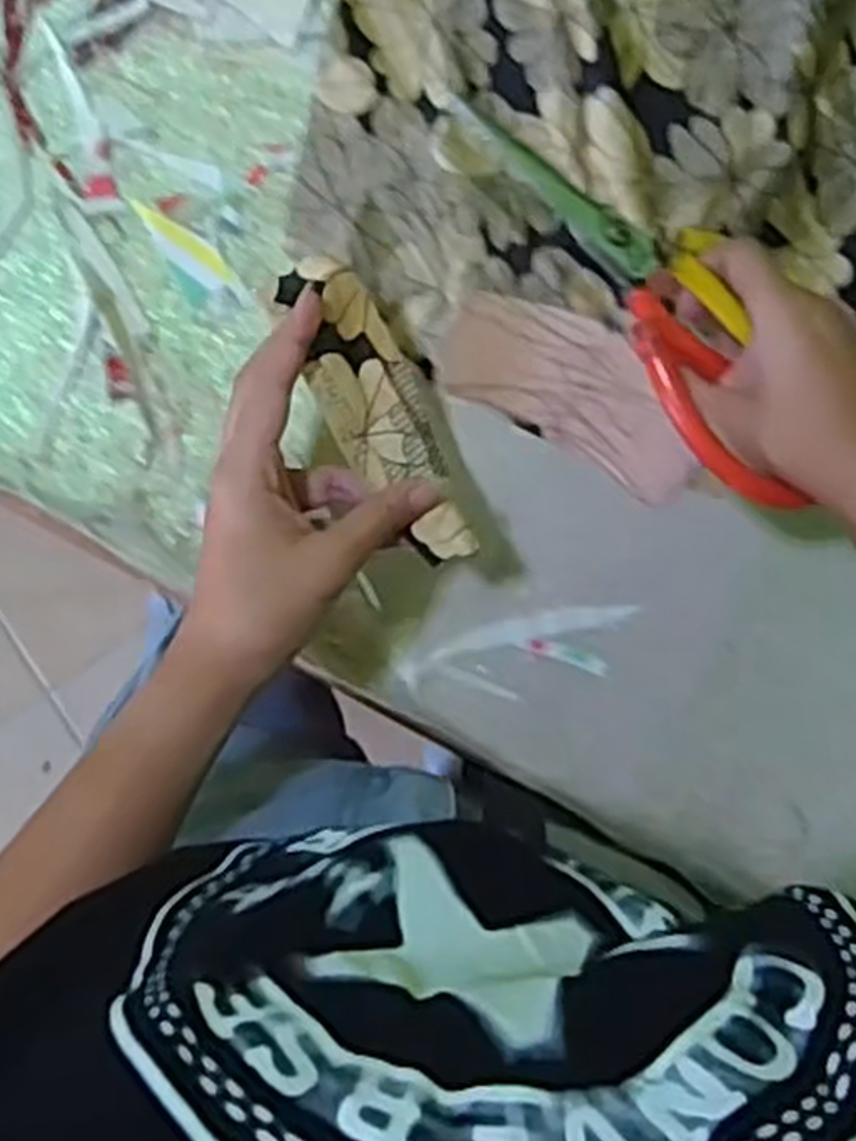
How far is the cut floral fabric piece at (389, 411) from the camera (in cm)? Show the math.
Endpoints: (313, 259), (439, 563)
Actual size ≈ 13.2 cm
Size in the image = sqrt((439 - 313)^2 + (563 - 259)^2) = 329 px
Focal length ≈ 1130 px
Distance = focal length * actual size / size in the image = 1130 * 13.2 / 329 = 45.3 cm
